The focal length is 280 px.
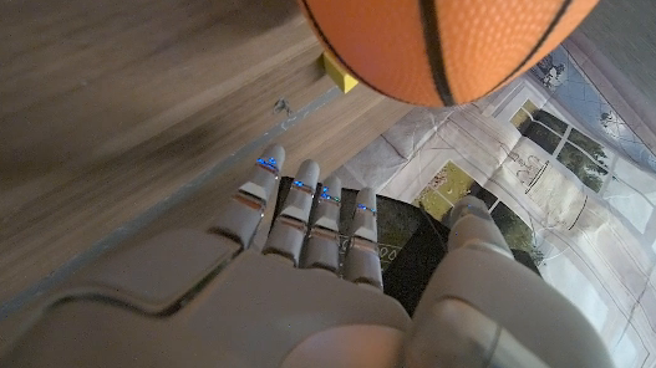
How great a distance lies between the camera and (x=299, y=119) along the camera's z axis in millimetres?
280

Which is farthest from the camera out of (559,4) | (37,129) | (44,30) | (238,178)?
(238,178)

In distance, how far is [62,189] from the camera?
0.506 feet

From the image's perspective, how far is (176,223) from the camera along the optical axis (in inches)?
10.39

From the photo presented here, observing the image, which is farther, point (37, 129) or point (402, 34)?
point (37, 129)

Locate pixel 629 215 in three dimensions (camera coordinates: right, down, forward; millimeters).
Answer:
(661, 64, 540)

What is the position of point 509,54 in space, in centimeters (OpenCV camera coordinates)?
(5.3, -3.5, 7.8)

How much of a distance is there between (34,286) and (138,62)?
168 millimetres

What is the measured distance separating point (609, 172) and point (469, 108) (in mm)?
356

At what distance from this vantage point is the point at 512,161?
0.576 m

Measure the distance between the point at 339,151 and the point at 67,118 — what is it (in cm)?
35.7

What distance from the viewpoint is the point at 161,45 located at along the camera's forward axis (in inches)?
5.19

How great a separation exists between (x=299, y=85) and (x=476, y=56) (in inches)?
6.79

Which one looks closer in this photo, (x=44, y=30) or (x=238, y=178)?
(x=44, y=30)

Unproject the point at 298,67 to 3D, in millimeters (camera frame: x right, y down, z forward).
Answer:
(-21, -78, 214)

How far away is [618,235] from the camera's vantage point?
1.703 ft

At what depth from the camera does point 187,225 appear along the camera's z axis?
0.285 meters

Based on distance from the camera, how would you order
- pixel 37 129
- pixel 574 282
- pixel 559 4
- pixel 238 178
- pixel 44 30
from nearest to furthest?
pixel 559 4, pixel 44 30, pixel 37 129, pixel 238 178, pixel 574 282

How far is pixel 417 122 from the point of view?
617 millimetres

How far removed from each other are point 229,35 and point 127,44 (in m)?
0.045

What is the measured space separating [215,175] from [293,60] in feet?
0.371

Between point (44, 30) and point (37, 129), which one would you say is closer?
point (44, 30)

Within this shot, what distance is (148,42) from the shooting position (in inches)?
5.03
